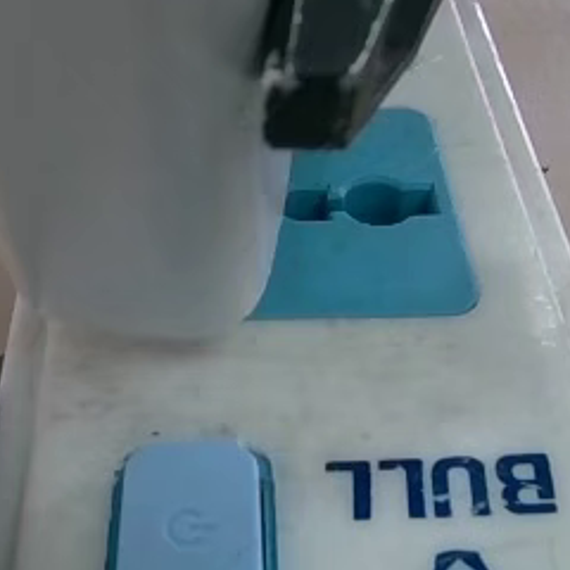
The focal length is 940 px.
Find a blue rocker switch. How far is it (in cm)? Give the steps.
Location: (193, 556)
Edge pixels: (112, 558), (267, 558)
Size in the image = 267 - 112 = 155 px
Actual size ≈ 1.2 cm
Distance from the camera = focal length · actual size / size in the image = 940 · 1.2 / 155 = 7.3 cm
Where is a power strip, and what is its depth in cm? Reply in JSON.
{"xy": [518, 381], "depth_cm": 8.8}
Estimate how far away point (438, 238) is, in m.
0.101
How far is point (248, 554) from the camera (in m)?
0.074
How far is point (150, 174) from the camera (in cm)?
6.1
